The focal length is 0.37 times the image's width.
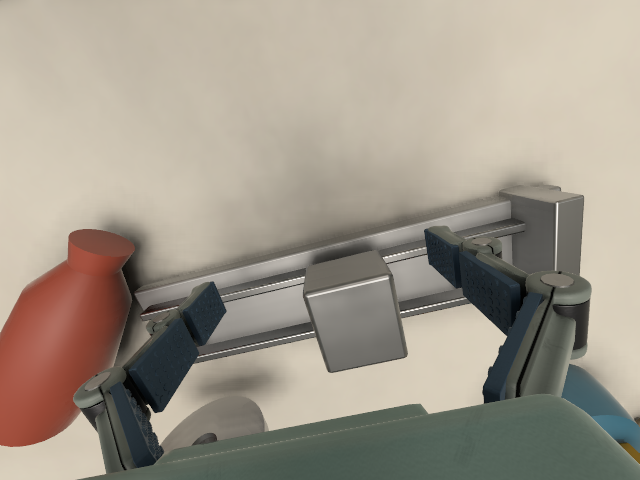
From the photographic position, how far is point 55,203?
21.5cm

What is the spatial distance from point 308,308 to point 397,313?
0.192 ft

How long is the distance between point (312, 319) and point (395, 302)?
0.182 ft

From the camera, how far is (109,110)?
193 mm

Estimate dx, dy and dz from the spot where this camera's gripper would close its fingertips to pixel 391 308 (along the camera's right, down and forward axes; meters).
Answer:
(0.047, 0.024, -0.001)

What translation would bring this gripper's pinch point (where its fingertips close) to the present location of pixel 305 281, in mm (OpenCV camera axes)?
(-10, 8, 12)

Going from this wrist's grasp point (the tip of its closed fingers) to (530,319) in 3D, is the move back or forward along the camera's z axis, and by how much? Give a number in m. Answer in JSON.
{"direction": "back", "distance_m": 0.095}

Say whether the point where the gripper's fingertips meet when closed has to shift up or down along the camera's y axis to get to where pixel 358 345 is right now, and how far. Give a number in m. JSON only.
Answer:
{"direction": "down", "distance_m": 0.051}

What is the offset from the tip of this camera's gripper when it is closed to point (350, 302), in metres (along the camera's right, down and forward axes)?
(0.020, 0.019, -0.002)

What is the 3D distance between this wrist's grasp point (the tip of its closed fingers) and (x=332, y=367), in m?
0.072

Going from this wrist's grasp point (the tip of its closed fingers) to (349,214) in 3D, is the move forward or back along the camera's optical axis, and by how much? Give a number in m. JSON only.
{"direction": "forward", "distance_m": 0.049}

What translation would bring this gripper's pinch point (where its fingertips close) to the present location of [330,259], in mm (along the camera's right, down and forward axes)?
(9, -5, 45)

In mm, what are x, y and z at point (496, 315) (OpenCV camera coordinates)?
(70, 30, 103)

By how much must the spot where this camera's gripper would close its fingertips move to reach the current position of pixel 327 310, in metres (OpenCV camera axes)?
(0.005, 0.025, 0.000)

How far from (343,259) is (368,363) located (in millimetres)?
76

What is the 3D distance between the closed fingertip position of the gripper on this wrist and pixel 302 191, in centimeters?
7.6

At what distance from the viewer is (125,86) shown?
188 millimetres

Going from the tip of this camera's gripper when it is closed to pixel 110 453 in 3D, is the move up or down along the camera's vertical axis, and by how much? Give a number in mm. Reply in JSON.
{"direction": "down", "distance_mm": 42}

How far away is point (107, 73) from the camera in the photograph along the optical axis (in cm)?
18.5

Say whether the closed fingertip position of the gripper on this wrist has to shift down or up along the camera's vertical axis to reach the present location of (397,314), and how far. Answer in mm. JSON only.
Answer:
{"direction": "down", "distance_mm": 28}
